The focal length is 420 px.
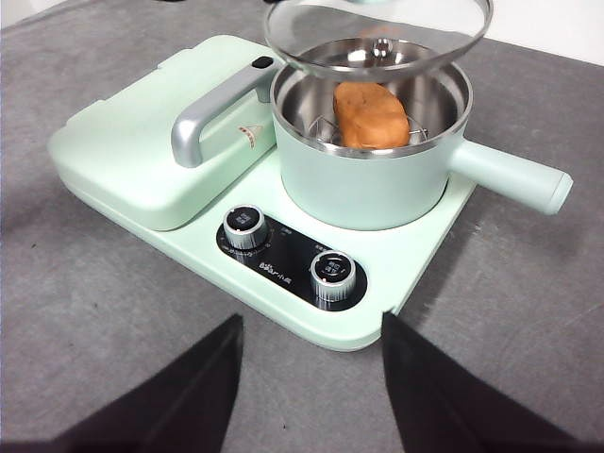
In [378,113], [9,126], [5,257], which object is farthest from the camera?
[9,126]

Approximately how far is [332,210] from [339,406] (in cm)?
14.9

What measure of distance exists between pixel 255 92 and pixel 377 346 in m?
0.263

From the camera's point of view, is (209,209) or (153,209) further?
(209,209)

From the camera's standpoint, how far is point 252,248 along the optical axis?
1.132ft

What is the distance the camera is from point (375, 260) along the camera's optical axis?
33.5 cm

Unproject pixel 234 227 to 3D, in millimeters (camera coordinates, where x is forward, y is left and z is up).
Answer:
(336, 59, -2)

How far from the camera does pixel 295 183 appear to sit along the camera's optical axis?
1.165 feet

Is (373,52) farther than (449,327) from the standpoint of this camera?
Yes

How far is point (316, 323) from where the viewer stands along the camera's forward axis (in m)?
0.302

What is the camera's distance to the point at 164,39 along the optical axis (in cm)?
71.0

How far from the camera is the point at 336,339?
0.971ft

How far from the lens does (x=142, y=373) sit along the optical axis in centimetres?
34.0

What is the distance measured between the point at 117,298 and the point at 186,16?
57.9 centimetres

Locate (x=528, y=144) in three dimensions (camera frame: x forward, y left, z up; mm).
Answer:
(500, -257, 94)

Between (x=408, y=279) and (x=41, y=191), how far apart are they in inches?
16.34

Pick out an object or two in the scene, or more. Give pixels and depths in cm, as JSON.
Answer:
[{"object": "potato", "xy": [370, 113], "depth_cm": 32.5}]

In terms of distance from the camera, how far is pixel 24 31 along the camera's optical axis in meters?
0.747
